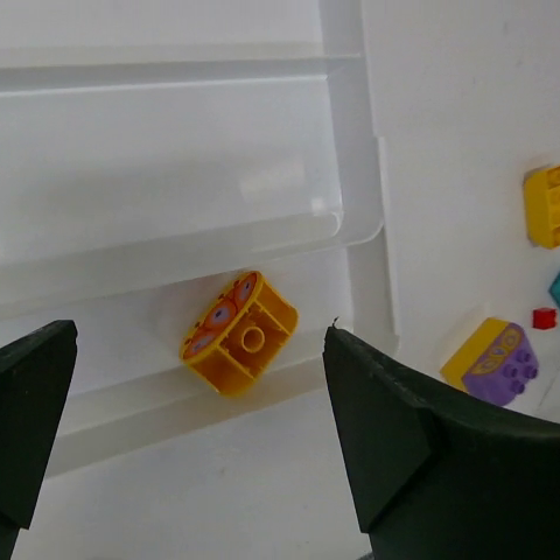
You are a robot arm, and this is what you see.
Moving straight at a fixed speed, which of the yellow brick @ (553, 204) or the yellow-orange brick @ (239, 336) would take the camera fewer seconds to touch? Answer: the yellow-orange brick
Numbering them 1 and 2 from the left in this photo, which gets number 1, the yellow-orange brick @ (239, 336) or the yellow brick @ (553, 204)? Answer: the yellow-orange brick
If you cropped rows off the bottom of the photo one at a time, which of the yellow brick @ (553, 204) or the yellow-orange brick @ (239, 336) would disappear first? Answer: the yellow-orange brick
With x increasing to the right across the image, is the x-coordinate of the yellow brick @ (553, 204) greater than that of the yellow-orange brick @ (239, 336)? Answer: yes
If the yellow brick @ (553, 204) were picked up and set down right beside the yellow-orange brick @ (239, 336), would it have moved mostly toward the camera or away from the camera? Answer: toward the camera
